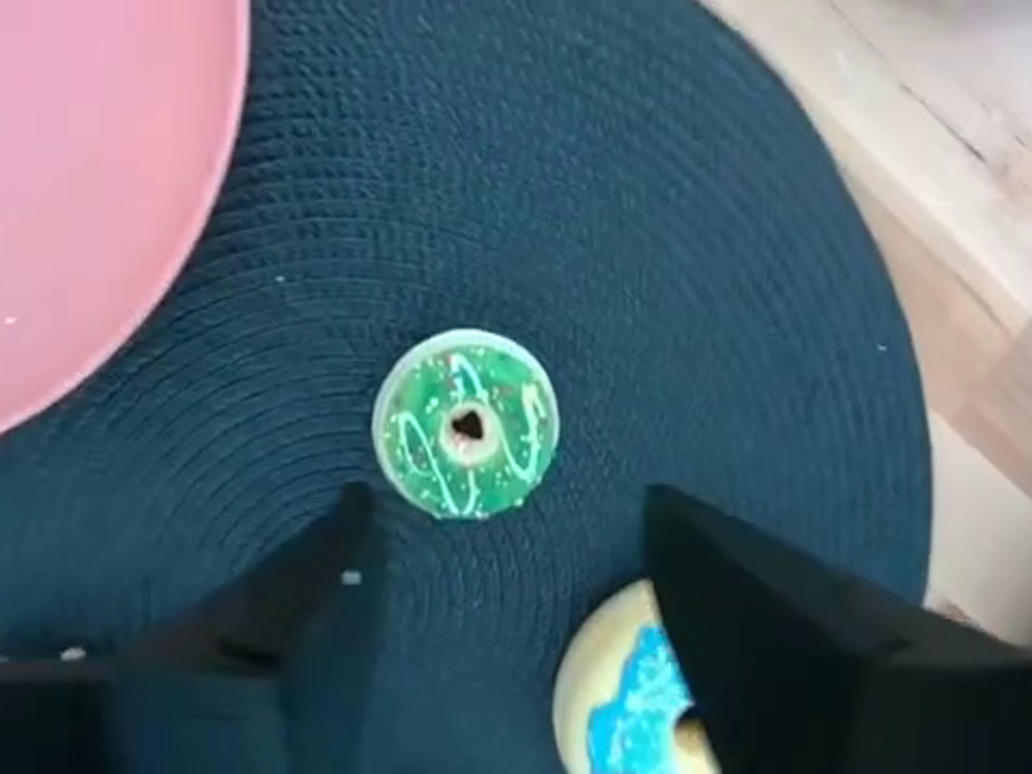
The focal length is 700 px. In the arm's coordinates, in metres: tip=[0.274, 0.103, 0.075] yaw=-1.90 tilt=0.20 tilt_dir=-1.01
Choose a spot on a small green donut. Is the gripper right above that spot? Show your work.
Small green donut: pixel (465, 431)
Spot straight below the gripper: (450, 407)
Offset right in the picture ≈ 0.003 m
Offset up in the picture ≈ -0.006 m
Picture right, in the arm's axes = (cos(yaw), sin(yaw)) = (cos(-1.90), sin(-1.90)) = (-0.323, -0.946)
Picture up, in the arm's axes = (-sin(yaw), cos(yaw)) = (0.946, -0.323)
Move = offset right × picture right + offset up × picture up = 0.003 × (-0.323, -0.946) + (-0.006) × (0.946, -0.323) = (-0.007, -0.001) m
New position = tip + move = (0.274, 0.103) + (-0.007, -0.001) = (0.267, 0.102) m
Length of the move = √((-0.007)² + (-0.001)²) = 0.007 m
Lined up (within 0.02 m)? 0.007 < 0.02, so yes
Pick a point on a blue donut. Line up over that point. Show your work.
Blue donut: pixel (633, 693)
Spot straight below the gripper: (450, 407)
Offset right in the picture ≈ 0.049 m
Offset up in the picture ≈ -0.078 m
Picture right, in the arm's axes = (cos(yaw), sin(yaw)) = (cos(-1.90), sin(-1.90)) = (-0.323, -0.946)
Picture up, in the arm's axes = (-sin(yaw), cos(yaw)) = (0.946, -0.323)
Move = offset right × picture right + offset up × picture up = 0.049 × (-0.323, -0.946) + (-0.078) × (0.946, -0.323) = (-0.090, -0.021) m
New position = tip + move = (0.274, 0.103) + (-0.090, -0.021) = (0.184, 0.082) m
Length of the move = √((-0.090)² + (-0.021)²) = 0.092 m
Lined up before the move (within 0.02 m)? 0.092 ≥ 0.02, so no
